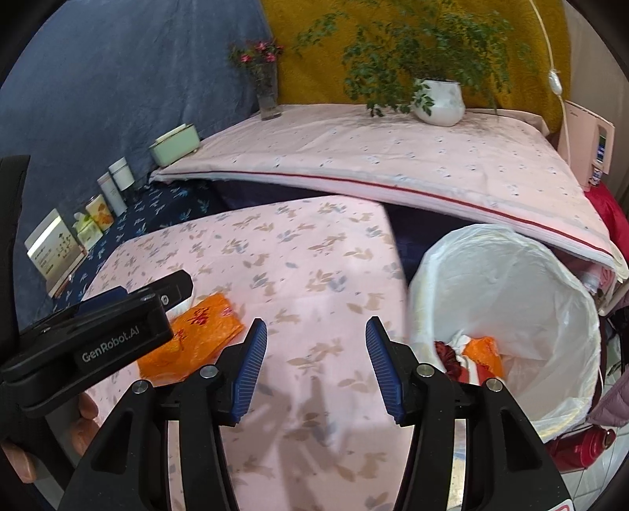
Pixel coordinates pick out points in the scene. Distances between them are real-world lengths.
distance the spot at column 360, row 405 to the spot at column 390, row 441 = 40mm
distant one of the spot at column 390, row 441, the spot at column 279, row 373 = The spot at column 279, row 373
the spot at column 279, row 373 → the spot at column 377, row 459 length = 115mm
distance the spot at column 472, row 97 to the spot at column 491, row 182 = 603mm
